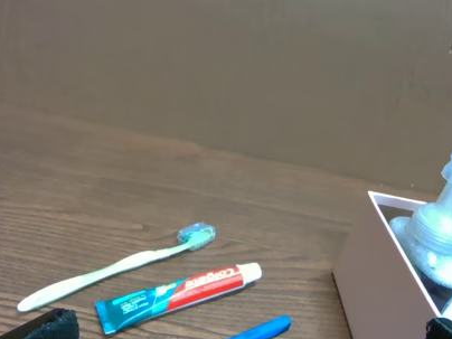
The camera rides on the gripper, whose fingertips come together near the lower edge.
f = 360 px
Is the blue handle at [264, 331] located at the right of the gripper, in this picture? Yes.
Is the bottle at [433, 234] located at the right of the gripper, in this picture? Yes.
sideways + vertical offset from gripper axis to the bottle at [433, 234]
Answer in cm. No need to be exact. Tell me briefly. The gripper should go 14 cm right and 7 cm down.
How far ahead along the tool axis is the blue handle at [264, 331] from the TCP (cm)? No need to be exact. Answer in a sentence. Counting only the direction the gripper points, the blue handle at [264, 331] is ahead of the jaw tips by 15 cm.
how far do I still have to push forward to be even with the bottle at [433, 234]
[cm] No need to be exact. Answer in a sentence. Only counting the approach direction, the bottle at [433, 234] is forward of the fingertip plane by 16 cm.
